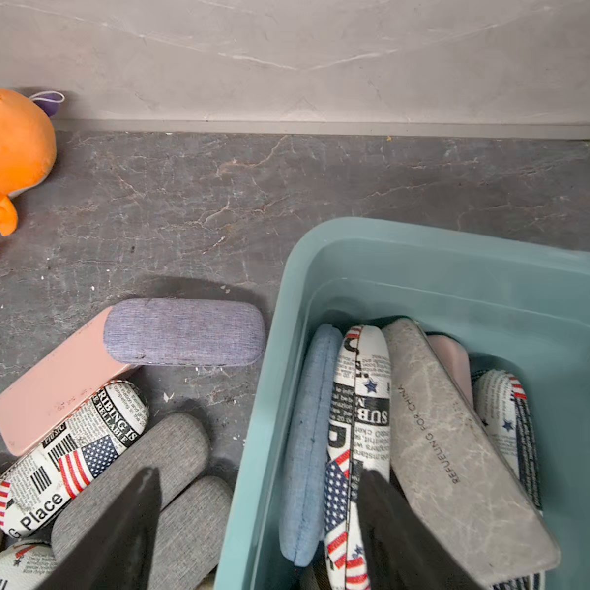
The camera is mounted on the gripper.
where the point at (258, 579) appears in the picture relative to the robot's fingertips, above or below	below
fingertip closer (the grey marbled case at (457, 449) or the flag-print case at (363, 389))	the flag-print case
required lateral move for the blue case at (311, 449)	right
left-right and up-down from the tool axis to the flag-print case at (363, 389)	right: 0.060 metres, down: 0.051 metres
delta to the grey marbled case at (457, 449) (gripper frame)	right: 0.130 metres, down: 0.097 metres, forward: 0.094 metres
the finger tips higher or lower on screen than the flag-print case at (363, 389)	lower
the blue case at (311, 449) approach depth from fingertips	0.097 metres
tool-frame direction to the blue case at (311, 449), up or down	down
